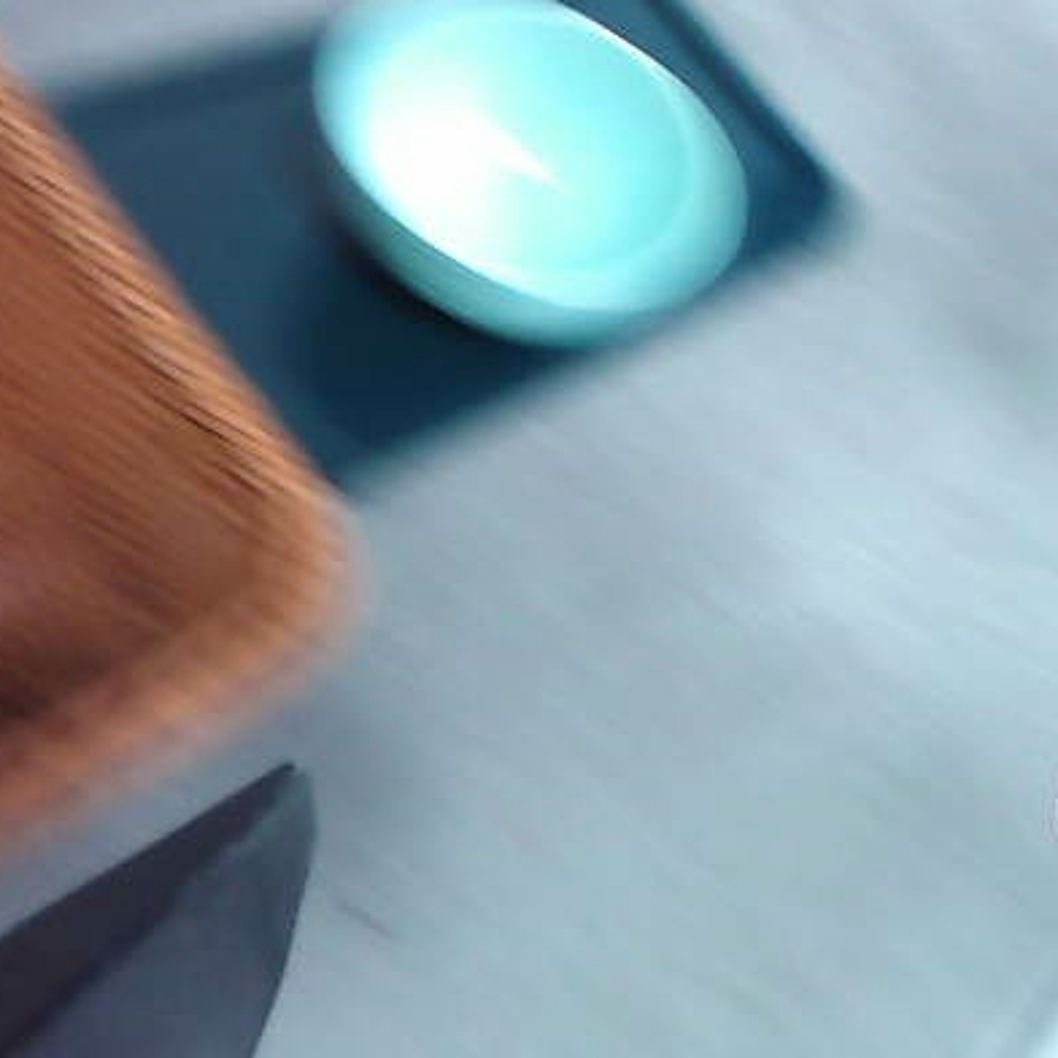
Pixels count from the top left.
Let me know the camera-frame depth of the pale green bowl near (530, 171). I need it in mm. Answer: ~430 mm
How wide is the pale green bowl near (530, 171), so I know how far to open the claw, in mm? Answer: ~163 mm
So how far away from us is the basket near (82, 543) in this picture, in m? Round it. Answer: ~0.32 m
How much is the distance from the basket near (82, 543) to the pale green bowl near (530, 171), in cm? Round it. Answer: ~20 cm
